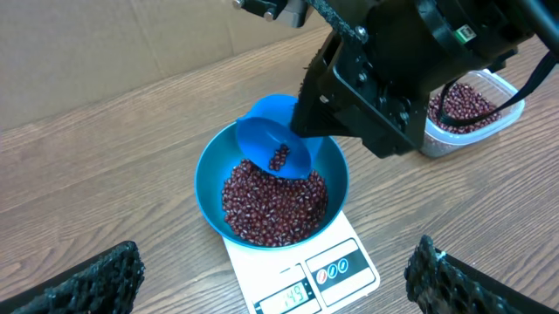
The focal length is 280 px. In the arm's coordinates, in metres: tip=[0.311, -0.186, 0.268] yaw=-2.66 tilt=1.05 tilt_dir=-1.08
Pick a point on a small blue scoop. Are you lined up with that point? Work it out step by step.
Small blue scoop: pixel (263, 138)
Where the gripper would land if lowered straight down: below the picture
Error right in the picture ≈ -0.019 m
Error up in the picture ≈ 0.161 m
Picture right, in the arm's axes = (cos(yaw), sin(yaw)) = (cos(-2.66), sin(-2.66)) = (-0.886, -0.463)
Picture up, in the arm's axes = (-sin(yaw), cos(yaw)) = (0.463, -0.886)
Move = error right · picture right + error up · picture up = -0.019 · (-0.886, -0.463) + 0.161 · (0.463, -0.886) = (0.091, -0.134) m
Target = tip + move = (0.311, -0.186) + (0.091, -0.134) = (0.402, -0.320) m
Distance to move = √(0.091² + (-0.134)²) = 0.162 m
Lined up (within 0.02 m)? 0.162 ≥ 0.02, so no
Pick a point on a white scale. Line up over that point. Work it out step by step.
White scale: pixel (354, 262)
Where the gripper would land if lowered straight down: below the picture
Error right in the picture ≈ 0.088 m
Error up in the picture ≈ 0.062 m
Picture right, in the arm's axes = (cos(yaw), sin(yaw)) = (cos(-2.66), sin(-2.66)) = (-0.886, -0.463)
Picture up, in the arm's axes = (-sin(yaw), cos(yaw)) = (0.463, -0.886)
Move = error right · picture right + error up · picture up = 0.088 · (-0.886, -0.463) + 0.062 · (0.463, -0.886) = (-0.049, -0.096) m
Target = tip + move = (0.311, -0.186) + (-0.049, -0.096) = (0.262, -0.282) m
Distance to move = √((-0.049)² + (-0.096)²) = 0.108 m
Already lined up (within 0.02 m)? 0.108 ≥ 0.02, so no
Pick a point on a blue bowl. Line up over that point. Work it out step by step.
Blue bowl: pixel (208, 185)
Where the gripper would land if lowered straight down: below the picture
Error right in the picture ≈ -0.086 m
Error up in the picture ≈ 0.134 m
Picture right, in the arm's axes = (cos(yaw), sin(yaw)) = (cos(-2.66), sin(-2.66)) = (-0.886, -0.463)
Picture up, in the arm's axes = (-sin(yaw), cos(yaw)) = (0.463, -0.886)
Move = error right · picture right + error up · picture up = -0.086 · (-0.886, -0.463) + 0.134 · (0.463, -0.886) = (0.138, -0.079) m
Target = tip + move = (0.311, -0.186) + (0.138, -0.079) = (0.449, -0.265) m
Distance to move = √(0.138² + (-0.079)²) = 0.159 m
Already lined up (within 0.02 m)? 0.159 ≥ 0.02, so no
